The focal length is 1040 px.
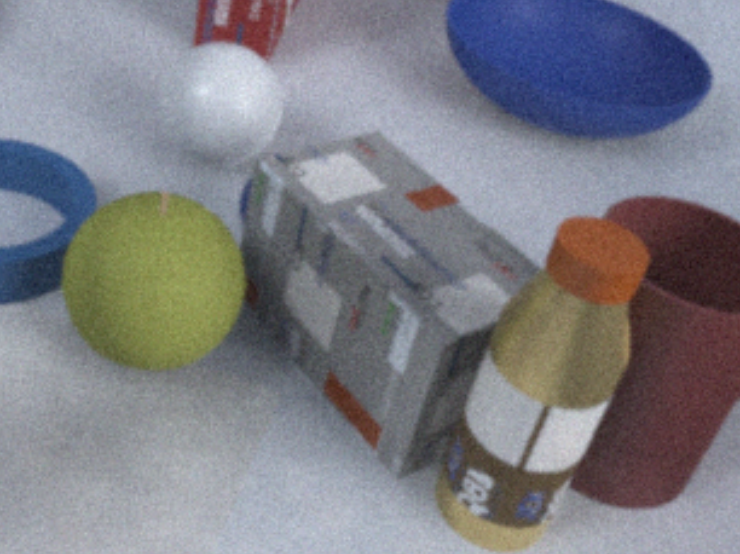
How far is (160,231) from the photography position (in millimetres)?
399

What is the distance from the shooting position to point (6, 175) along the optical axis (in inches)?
19.70

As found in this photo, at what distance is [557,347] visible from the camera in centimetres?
34.8

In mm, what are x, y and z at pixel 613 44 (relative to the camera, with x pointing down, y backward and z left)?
(-166, -745, -172)

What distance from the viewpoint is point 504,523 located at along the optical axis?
39.7 cm

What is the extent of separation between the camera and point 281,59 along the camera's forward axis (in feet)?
2.220

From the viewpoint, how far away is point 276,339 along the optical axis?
0.467m

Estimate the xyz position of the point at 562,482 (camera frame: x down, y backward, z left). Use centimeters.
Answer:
(7.3, -38.9, -6.9)

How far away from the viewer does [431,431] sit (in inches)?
16.27

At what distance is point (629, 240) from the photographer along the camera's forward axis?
1.145 ft

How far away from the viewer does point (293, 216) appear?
0.430m

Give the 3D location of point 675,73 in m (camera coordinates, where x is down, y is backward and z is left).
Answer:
(-0.138, -0.712, -0.205)
